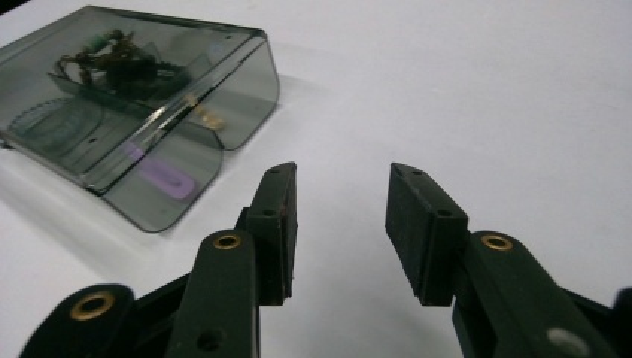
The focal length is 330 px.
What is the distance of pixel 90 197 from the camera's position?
196 millimetres

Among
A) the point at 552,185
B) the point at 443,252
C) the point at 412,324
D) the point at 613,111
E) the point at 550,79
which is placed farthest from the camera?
the point at 550,79

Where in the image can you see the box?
[140, 105]

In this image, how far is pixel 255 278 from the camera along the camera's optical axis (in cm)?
6.1

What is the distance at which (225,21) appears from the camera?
12.29 inches

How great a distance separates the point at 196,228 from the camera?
0.17 m

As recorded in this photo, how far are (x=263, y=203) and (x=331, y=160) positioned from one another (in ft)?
0.35

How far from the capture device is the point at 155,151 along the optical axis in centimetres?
15.2

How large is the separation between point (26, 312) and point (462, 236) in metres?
0.20

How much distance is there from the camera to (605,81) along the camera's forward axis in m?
0.18

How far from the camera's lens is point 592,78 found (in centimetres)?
18.6

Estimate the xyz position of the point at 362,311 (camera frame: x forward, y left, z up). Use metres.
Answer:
(0.130, -0.019, -0.053)

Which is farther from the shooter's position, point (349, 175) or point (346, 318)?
point (349, 175)

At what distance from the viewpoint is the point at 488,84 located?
19.7 cm

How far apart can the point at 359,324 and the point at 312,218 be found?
0.177 ft

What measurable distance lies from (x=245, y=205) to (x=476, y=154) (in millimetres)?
123

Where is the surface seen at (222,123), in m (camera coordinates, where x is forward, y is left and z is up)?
(0.179, 0.051, 0.031)

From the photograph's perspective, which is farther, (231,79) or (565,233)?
(231,79)
